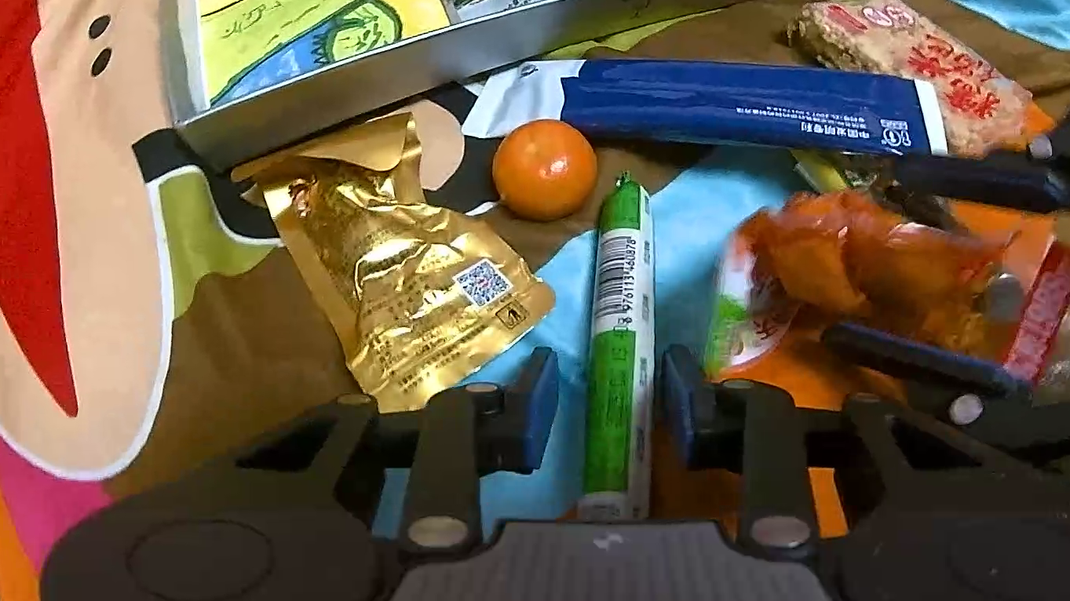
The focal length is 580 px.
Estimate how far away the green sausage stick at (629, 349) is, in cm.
14.3
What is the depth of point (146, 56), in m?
0.176
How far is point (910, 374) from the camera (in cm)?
13.0
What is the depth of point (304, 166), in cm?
17.2
